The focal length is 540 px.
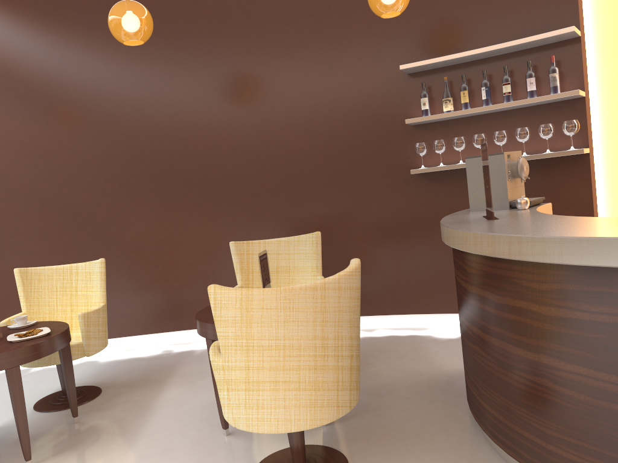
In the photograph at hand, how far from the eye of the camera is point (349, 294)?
234cm

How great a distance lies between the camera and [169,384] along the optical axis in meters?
4.11

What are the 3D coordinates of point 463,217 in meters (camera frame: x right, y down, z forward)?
(0.87, -0.08, 3.03)

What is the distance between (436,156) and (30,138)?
3.85 m

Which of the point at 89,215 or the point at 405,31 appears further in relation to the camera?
the point at 89,215

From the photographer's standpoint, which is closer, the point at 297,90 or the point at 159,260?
the point at 297,90

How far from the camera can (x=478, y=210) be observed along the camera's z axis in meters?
3.31

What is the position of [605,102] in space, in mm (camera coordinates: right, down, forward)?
(2564, -1121, 4635)

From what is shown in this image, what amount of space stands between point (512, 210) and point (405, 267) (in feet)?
6.17

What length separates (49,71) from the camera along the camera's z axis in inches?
202

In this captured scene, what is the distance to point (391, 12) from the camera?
12.7 ft

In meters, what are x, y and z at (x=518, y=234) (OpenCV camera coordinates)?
(0.80, 0.01, 2.04)

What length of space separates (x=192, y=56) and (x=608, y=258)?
14.1 feet

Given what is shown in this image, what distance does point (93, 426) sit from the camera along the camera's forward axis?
137 inches

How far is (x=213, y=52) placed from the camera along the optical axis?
16.6 feet

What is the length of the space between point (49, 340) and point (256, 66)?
10.0 feet

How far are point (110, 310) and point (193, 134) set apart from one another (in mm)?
1939

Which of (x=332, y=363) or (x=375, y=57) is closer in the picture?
(x=332, y=363)

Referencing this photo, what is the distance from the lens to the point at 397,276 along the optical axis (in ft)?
16.1

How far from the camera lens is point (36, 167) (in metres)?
5.21

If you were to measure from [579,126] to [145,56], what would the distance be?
384 cm

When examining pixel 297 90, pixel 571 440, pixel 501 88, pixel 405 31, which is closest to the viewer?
pixel 571 440

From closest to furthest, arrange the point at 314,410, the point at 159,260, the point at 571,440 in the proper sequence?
the point at 571,440
the point at 314,410
the point at 159,260
